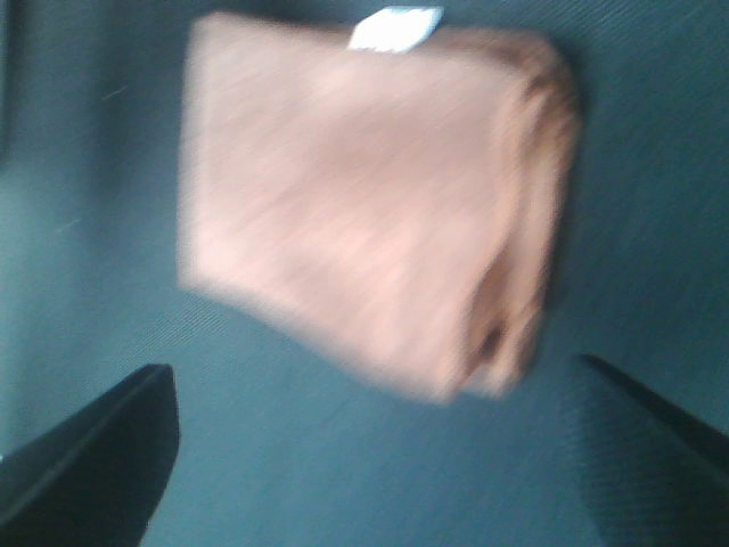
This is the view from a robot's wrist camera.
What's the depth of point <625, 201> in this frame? Approx. 17 cm.
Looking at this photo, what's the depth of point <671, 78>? Approx. 16 cm.
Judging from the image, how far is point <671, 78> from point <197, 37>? Approx. 20 cm.
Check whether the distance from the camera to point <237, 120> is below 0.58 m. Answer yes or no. Yes.
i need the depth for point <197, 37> Approx. 27 cm.
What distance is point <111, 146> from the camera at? Approx. 32 cm.
